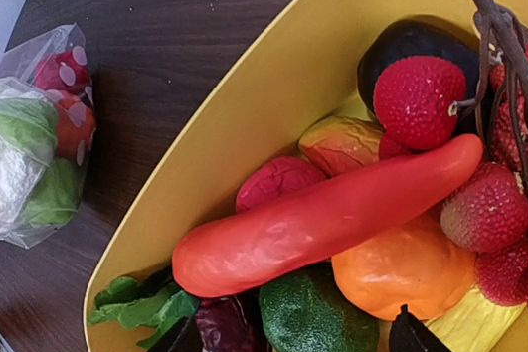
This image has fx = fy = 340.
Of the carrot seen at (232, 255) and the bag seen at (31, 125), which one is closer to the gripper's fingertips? carrot
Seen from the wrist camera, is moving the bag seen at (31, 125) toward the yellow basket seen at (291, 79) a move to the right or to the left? right
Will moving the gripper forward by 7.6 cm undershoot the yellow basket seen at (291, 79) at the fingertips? yep
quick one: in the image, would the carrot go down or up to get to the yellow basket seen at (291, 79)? up
